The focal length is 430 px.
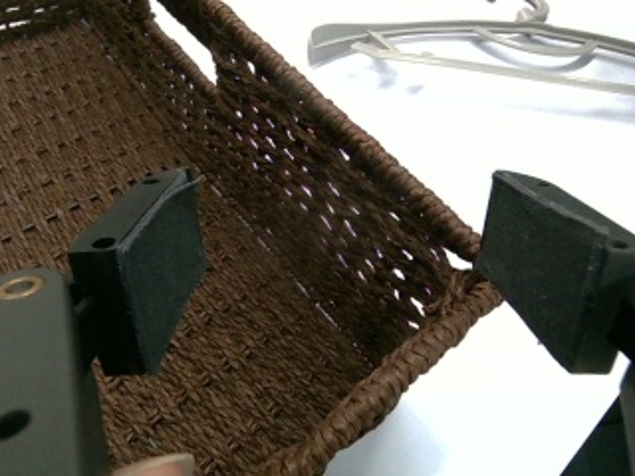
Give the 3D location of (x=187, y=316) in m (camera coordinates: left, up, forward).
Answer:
(0.066, -0.040, 0.220)

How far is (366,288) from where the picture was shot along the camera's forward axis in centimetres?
18.0

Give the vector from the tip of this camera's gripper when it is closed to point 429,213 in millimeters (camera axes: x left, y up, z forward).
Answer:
(-28, 3, 19)

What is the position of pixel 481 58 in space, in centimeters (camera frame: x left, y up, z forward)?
(-14.6, 16.0, 38.3)

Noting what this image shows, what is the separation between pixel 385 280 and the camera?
0.163 m

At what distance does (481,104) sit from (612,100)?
0.420 feet

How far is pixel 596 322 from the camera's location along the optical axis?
0.079 m

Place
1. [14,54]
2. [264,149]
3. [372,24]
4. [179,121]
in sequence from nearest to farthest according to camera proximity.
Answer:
1. [264,149]
2. [179,121]
3. [14,54]
4. [372,24]

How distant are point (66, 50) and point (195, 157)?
0.155 m

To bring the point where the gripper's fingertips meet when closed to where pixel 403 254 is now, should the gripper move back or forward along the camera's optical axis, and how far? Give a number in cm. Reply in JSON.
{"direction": "forward", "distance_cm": 3.8}

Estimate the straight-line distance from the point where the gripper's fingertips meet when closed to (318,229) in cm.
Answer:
8.2

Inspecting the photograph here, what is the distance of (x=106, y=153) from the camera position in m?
0.273

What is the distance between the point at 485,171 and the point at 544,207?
0.770 ft

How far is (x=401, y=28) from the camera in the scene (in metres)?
0.387

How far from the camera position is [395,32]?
0.385m

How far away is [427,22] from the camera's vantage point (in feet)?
1.292

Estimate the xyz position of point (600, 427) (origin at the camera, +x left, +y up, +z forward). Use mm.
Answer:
(-149, -100, 225)

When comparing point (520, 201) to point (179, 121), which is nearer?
point (520, 201)

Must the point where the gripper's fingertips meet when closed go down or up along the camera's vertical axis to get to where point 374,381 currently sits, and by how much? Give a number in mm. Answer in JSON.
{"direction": "down", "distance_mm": 37}

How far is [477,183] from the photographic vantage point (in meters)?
0.298

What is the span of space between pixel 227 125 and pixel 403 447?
0.586 feet

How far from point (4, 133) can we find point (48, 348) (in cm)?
27.8

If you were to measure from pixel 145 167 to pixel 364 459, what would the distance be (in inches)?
8.20

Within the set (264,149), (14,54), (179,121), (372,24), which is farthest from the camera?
(372,24)

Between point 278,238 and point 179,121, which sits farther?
point 179,121

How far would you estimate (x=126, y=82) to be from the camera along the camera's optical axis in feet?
1.019
